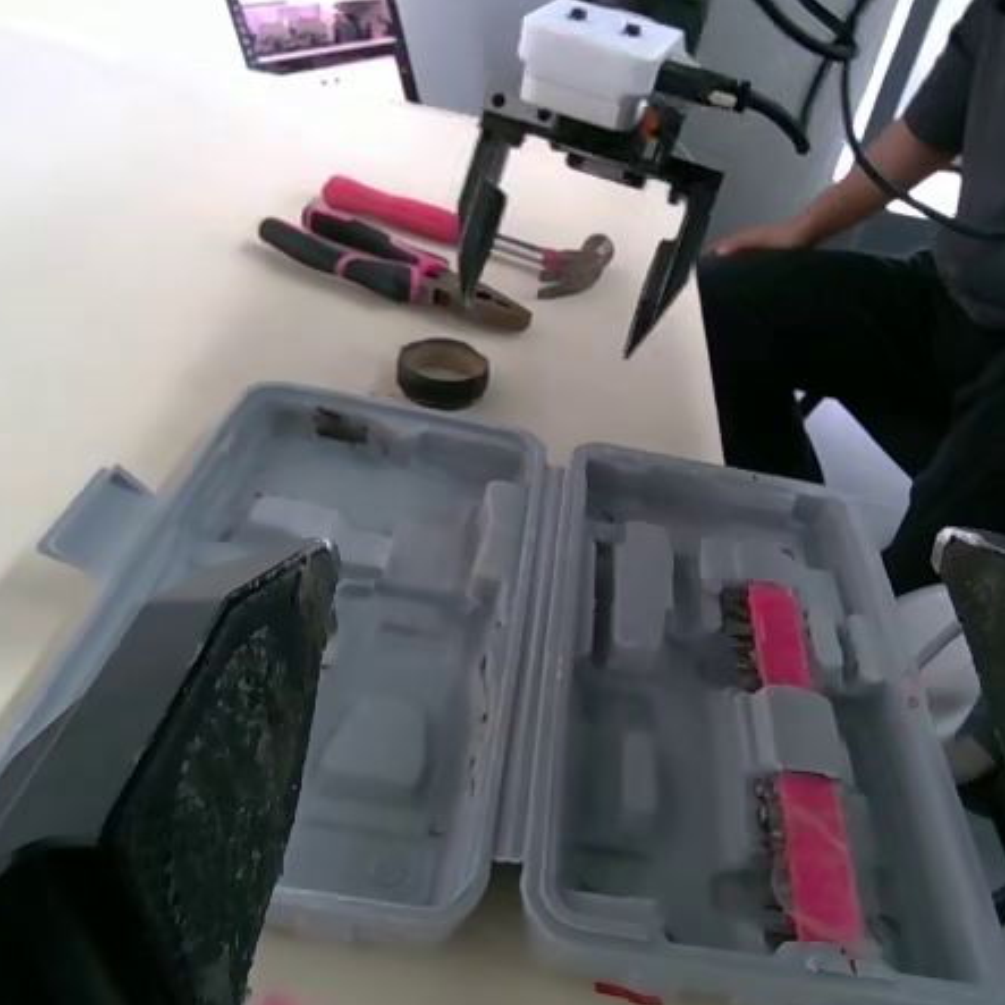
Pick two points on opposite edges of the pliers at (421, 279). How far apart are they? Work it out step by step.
Physical size ≈ 14.3 cm
Opposite edges: (269, 218), (529, 322)
Apparent size = √((529 − 269)² + (322 − 218)²) = 280 px
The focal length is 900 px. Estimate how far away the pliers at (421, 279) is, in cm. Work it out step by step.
Depth = focal length × physical size ÷ apparent size = 900 × 14.3 ÷ 280 = 46.0 cm
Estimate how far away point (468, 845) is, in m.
0.206
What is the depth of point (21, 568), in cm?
26.6
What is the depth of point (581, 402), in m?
0.404
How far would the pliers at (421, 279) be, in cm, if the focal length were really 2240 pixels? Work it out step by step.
Depth = focal length × physical size ÷ apparent size = 2240 × 14.3 ÷ 280 = 114.4 cm
